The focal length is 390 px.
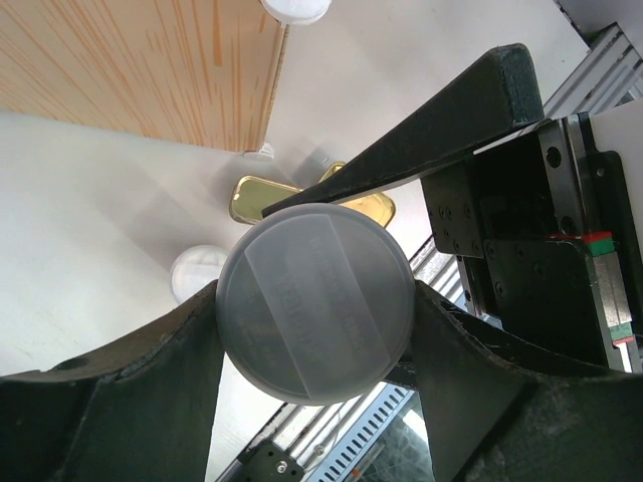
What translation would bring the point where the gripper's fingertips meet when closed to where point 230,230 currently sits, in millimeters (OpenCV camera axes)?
(-114, -33, 336)

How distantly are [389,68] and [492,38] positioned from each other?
0.180m

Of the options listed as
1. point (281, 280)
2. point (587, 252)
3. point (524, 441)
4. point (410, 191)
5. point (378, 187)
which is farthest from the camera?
point (410, 191)

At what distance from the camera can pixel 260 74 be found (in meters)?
0.271

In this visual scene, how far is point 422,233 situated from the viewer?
547mm

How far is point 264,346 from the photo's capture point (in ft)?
0.409

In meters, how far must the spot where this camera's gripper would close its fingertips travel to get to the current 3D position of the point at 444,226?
0.070

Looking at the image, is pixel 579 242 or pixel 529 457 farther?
pixel 579 242

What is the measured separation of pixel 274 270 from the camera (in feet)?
0.405

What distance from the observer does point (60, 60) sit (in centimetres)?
28.7

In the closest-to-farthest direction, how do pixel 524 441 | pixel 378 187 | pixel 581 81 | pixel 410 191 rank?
pixel 524 441 → pixel 378 187 → pixel 410 191 → pixel 581 81

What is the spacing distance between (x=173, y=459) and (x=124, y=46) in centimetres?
26.3

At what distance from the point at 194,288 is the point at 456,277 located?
1.204 ft

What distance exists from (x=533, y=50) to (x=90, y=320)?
28.49 inches

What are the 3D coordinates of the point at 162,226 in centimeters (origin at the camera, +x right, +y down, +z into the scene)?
(-19.4, -1.8, 46.6)

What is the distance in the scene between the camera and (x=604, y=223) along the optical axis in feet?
0.344

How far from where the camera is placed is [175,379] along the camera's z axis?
0.088 meters

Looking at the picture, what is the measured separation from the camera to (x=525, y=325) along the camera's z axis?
133 mm

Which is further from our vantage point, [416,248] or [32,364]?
[416,248]

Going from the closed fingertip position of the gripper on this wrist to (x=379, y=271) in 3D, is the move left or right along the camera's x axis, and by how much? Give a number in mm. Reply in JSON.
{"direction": "right", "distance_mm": 20}

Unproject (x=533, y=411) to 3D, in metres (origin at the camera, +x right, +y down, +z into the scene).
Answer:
(0.031, 0.025, 0.057)

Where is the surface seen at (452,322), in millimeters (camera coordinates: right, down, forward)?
(32, 20, 98)

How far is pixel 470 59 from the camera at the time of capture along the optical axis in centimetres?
57.1

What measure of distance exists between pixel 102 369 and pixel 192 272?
11.82 inches

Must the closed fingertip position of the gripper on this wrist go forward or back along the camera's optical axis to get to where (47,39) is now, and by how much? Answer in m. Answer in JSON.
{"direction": "forward", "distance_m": 0.109}

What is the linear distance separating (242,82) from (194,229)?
0.772 feet

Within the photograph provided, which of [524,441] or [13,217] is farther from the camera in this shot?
[13,217]
